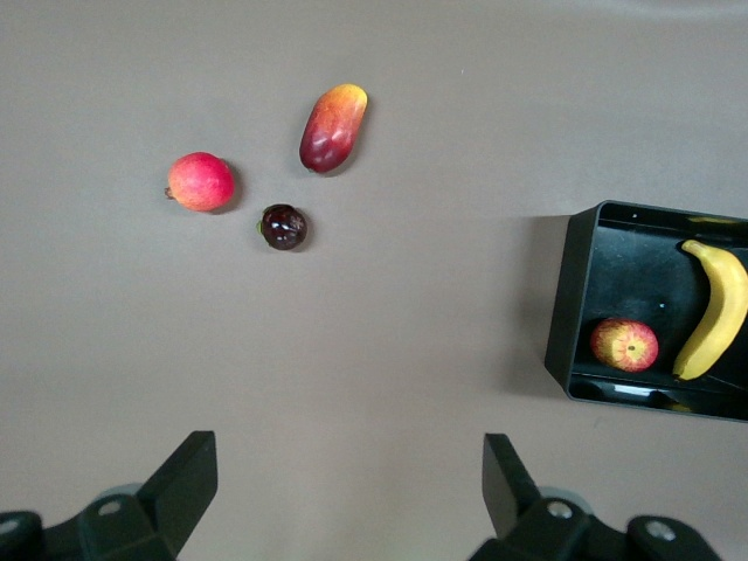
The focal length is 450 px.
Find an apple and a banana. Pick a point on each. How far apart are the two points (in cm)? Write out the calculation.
Apple: at (622, 346), depth ≈ 57.0 cm
Banana: at (715, 311), depth ≈ 59.6 cm
Gap in the image plane ≈ 14.6 cm
Depth gap = 59.6 - 57.0 = 2.6 cm
Distance = √(gap in the image plane² + depth gap²) = √(14.6² + 2.6²) = 14.8 cm
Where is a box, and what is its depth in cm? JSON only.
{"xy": [566, 316], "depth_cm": 57.7}
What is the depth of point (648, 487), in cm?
65.8
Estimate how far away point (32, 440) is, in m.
0.66
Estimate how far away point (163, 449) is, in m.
0.66
